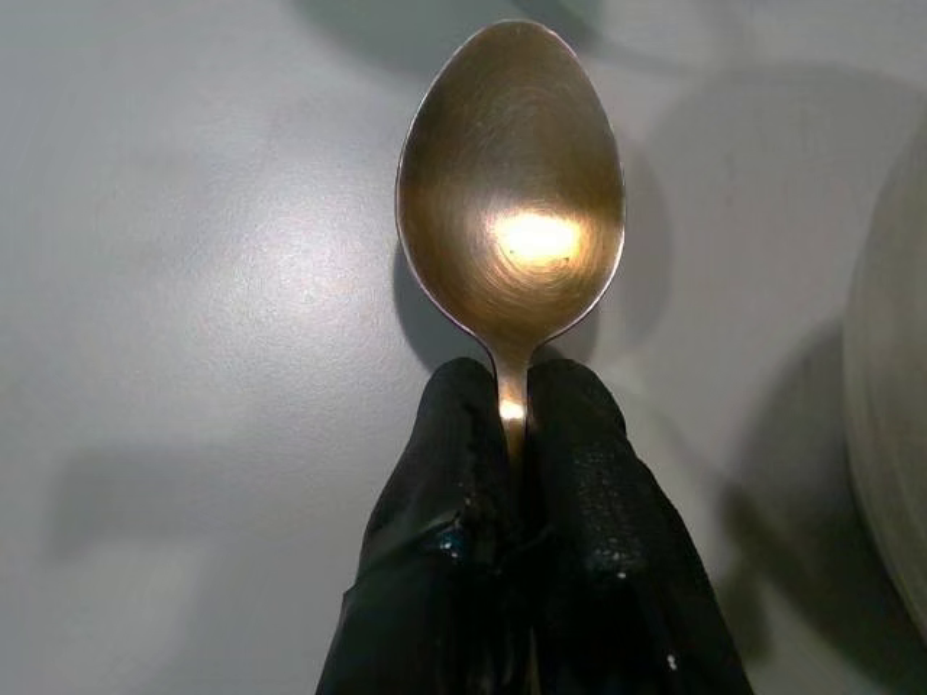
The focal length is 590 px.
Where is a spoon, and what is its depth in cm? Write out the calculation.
Pixel: (510, 197)
Edges: (422, 286), (623, 181)
Apparent size = sqrt((623 - 422)**2 + (286 - 181)**2) = 227 px
True size ~ 4.3 cm
Depth = focal length * true size / apparent size = 590 * 4.3 / 227 = 11.2 cm
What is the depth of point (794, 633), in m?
0.109
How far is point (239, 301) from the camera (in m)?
0.120
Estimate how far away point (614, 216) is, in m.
0.108
